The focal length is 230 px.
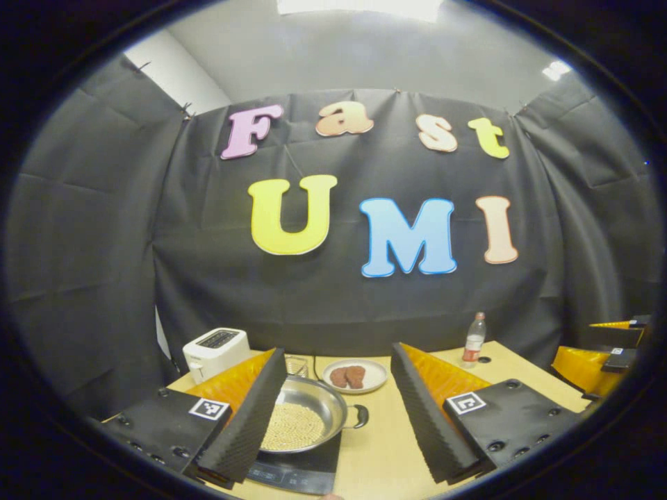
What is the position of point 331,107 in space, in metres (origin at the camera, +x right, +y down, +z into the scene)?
(-0.009, -0.785, 0.871)

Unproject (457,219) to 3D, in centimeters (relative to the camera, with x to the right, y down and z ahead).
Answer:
(50.1, -14.0, 79.3)

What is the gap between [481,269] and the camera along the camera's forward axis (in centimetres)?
77.1

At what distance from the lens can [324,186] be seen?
82.9 centimetres

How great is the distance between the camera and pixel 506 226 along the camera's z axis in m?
0.771

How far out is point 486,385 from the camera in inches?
2.63

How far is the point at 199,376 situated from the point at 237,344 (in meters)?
0.178

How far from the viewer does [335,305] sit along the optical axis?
0.800 metres

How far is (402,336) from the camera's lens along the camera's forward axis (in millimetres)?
775

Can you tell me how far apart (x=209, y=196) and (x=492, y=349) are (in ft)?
4.705

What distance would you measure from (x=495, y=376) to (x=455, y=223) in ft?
2.221

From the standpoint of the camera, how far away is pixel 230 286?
0.822m

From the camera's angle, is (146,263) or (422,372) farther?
(146,263)

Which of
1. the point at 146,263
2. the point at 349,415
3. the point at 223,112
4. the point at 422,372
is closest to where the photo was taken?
the point at 422,372

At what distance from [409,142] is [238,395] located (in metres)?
1.037

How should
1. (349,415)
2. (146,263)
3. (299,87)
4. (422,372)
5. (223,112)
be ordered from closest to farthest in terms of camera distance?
(422,372)
(349,415)
(146,263)
(223,112)
(299,87)

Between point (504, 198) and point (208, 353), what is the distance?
130.0 cm

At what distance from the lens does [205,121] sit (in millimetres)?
915

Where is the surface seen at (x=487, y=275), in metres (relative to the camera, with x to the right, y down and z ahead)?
(0.645, 0.117, 0.766)

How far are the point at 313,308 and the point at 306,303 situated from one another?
3.4cm

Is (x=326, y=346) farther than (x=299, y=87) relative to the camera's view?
No

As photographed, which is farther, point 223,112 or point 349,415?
point 223,112

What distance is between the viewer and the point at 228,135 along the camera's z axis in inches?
35.01
